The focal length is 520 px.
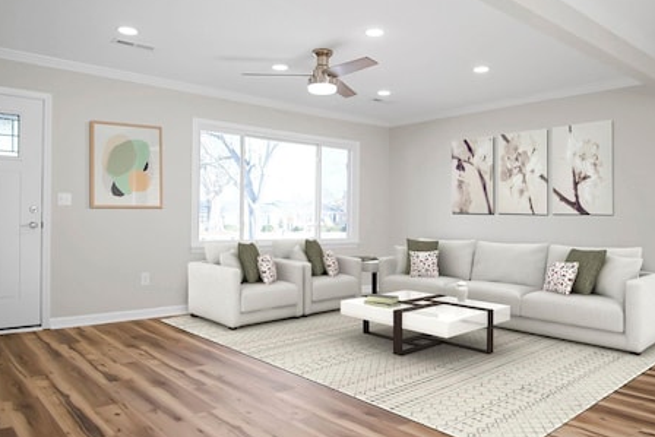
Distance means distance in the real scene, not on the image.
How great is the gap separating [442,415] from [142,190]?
398 centimetres

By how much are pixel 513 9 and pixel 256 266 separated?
11.4 ft

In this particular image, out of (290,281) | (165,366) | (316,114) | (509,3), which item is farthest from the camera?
(316,114)

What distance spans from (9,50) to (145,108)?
4.21ft

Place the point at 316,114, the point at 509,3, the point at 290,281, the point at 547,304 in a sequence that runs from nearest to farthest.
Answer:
the point at 509,3 < the point at 547,304 < the point at 290,281 < the point at 316,114

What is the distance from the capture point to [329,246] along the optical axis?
7341mm

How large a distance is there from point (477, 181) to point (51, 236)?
4863 millimetres

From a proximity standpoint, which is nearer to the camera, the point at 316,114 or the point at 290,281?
the point at 290,281

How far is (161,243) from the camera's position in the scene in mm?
5674

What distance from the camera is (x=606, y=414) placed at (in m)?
2.89

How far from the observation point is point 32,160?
16.1ft

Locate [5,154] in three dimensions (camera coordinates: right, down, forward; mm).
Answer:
(-2906, -579, 4783)

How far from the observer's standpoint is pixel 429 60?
481cm

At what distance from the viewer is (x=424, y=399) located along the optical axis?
3.12 metres

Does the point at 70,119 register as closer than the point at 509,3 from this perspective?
No

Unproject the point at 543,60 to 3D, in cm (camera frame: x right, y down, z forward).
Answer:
(200, -146, 476)

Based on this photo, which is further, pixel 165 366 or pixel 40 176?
pixel 40 176

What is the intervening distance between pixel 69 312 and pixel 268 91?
3123 millimetres

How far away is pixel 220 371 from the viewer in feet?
12.1

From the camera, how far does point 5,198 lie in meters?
4.77

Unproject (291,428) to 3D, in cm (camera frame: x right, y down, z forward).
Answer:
(-19, 111, 273)

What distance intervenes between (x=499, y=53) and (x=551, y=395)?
291 centimetres

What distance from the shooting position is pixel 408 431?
268cm
